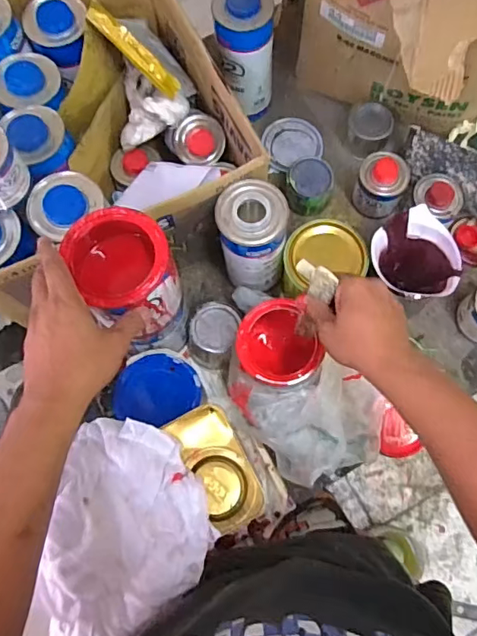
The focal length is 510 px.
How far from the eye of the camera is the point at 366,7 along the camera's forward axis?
0.629 metres

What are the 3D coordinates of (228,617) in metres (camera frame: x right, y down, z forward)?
(-0.006, 0.198, 0.354)

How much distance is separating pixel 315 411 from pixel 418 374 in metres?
0.222

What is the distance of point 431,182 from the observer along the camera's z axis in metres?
0.701

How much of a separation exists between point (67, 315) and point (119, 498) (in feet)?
0.509

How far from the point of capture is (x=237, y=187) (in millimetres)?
586

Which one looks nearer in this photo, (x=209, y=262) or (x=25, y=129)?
(x=25, y=129)

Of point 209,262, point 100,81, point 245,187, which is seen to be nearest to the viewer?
point 245,187

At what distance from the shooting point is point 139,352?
64.7cm

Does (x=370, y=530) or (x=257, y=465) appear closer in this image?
(x=257, y=465)

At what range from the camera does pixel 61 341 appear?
0.418m

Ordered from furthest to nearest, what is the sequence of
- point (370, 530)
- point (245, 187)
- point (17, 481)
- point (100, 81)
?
point (370, 530)
point (100, 81)
point (245, 187)
point (17, 481)

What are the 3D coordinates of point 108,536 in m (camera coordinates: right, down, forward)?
(-0.103, 0.172, 0.423)

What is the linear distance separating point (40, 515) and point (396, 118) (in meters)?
0.747

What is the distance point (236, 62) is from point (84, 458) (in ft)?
1.889

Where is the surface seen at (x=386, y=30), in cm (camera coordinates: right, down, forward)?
(19.7, -38.1, 63.8)

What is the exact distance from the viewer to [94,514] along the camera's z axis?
1.399 feet

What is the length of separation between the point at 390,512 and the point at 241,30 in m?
1.206

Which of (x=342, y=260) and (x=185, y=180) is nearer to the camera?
(x=342, y=260)

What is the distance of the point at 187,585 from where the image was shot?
1.367ft

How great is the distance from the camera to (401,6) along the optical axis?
575mm

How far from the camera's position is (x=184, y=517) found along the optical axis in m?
0.435

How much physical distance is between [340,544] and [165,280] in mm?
332
